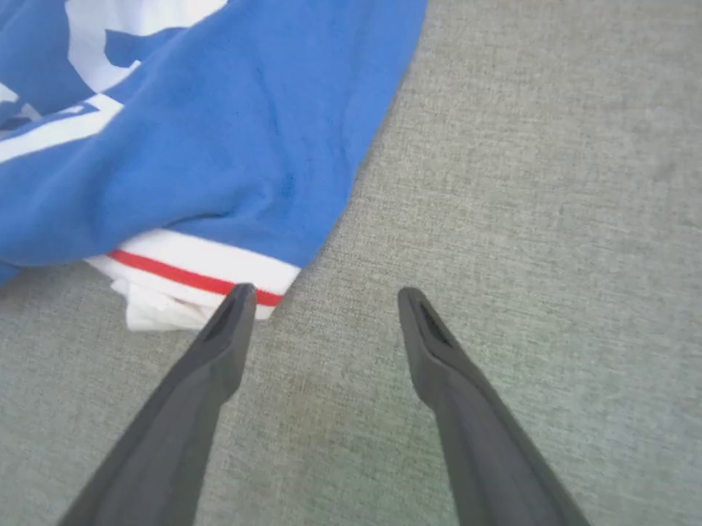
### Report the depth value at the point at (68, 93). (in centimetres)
Roughly 13.3 cm.

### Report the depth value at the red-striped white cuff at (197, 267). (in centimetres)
Roughly 10.9 cm.

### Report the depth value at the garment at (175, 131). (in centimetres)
Roughly 10.9 cm.

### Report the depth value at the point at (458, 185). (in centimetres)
Roughly 12.8 cm.

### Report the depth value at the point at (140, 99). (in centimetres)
Roughly 10.5 cm.

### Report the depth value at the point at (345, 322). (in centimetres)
Roughly 12.2 cm.

